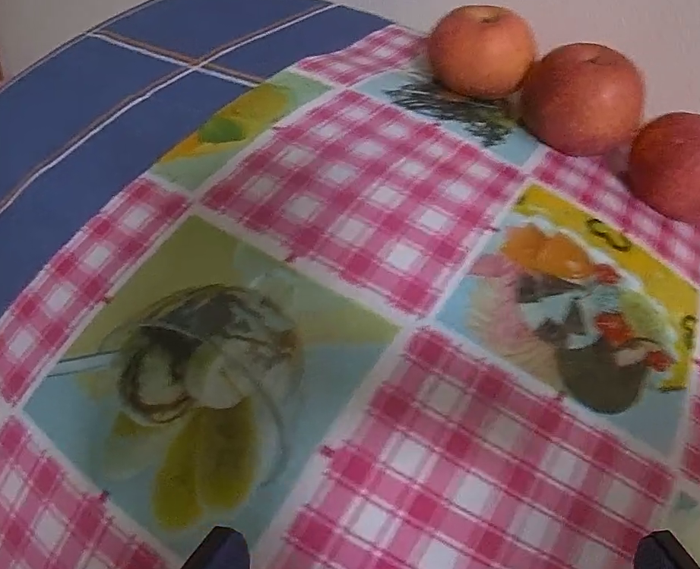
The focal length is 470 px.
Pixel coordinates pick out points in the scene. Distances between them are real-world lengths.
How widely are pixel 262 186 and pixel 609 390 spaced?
0.18 meters

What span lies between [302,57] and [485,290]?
228mm

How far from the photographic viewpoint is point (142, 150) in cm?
24.4

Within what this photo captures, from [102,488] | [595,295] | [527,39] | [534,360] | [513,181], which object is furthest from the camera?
[527,39]

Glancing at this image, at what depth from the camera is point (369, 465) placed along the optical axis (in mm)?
147

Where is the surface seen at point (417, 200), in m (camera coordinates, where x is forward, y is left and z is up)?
(0.218, -0.031, 0.040)

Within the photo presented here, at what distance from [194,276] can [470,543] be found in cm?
14.9

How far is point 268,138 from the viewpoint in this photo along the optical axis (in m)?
0.24

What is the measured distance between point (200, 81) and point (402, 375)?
247 millimetres

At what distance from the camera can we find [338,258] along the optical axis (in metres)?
0.20

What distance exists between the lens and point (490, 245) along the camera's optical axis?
204 mm

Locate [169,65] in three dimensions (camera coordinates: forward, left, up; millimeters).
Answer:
(308, 140, 170)

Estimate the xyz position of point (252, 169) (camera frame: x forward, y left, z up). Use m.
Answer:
(0.227, 0.050, 0.059)

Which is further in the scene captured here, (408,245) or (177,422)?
(408,245)

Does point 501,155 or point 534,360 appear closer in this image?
point 534,360

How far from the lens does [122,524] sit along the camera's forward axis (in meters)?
0.13

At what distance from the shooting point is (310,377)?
165 mm

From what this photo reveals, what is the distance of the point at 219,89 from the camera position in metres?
0.28

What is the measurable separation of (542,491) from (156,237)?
194mm

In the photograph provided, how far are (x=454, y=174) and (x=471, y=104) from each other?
8.7 cm

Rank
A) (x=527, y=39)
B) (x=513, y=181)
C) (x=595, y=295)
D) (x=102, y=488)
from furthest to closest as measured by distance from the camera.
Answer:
(x=527, y=39)
(x=513, y=181)
(x=595, y=295)
(x=102, y=488)

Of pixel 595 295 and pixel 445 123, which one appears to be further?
pixel 445 123

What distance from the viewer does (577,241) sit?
212mm
